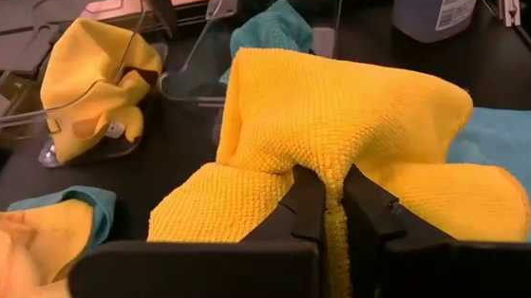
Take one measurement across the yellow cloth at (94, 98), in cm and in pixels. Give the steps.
Real size ≈ 17.8 cm
Edges: (77, 155), (116, 28)
Size in the image = √((116 - 77)² + (155 - 28)²) = 133 px
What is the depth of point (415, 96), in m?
0.130
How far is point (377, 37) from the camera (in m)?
0.459
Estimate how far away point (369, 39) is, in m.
0.458
